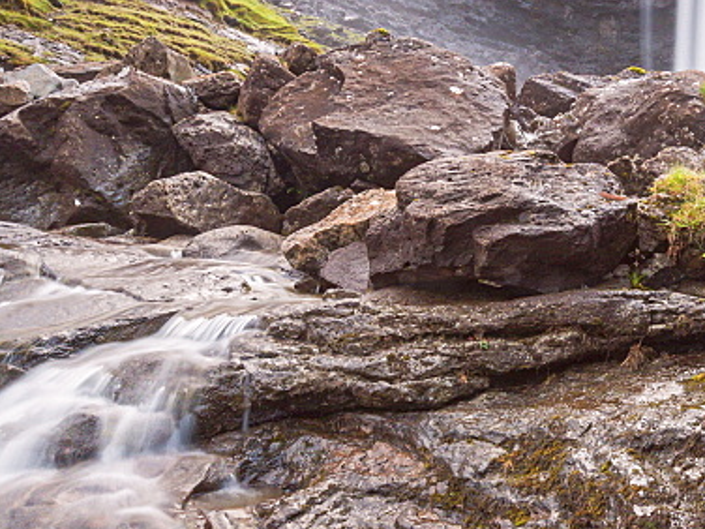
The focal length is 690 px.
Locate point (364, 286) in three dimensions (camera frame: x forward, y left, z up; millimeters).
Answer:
(8029, -252, -194)

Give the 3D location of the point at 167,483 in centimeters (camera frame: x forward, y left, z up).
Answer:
(524, 111, -140)

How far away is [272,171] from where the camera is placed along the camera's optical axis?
45.7 feet

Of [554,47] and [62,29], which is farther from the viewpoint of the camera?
[554,47]

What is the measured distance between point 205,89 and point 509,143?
7.95 m

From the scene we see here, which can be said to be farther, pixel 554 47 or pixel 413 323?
pixel 554 47

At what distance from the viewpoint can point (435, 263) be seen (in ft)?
22.2

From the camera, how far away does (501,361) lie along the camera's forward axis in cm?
548

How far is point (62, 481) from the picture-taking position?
5.55 metres

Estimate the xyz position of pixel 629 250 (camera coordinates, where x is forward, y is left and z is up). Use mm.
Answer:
(6276, -2699, 139)

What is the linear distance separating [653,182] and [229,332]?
4.63m

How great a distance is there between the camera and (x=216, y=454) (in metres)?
5.50

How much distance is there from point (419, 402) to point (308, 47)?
38.7 feet

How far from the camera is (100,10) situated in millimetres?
31361

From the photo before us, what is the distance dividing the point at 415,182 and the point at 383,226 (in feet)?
1.90

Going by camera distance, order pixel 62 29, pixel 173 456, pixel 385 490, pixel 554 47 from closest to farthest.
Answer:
1. pixel 385 490
2. pixel 173 456
3. pixel 62 29
4. pixel 554 47

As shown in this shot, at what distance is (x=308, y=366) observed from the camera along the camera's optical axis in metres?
5.78

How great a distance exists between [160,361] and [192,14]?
108 feet

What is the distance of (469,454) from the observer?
4.58m

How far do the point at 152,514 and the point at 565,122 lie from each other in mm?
8510

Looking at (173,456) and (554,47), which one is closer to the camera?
(173,456)

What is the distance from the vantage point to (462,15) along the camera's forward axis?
4923 centimetres

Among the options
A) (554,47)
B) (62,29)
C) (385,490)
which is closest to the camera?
(385,490)
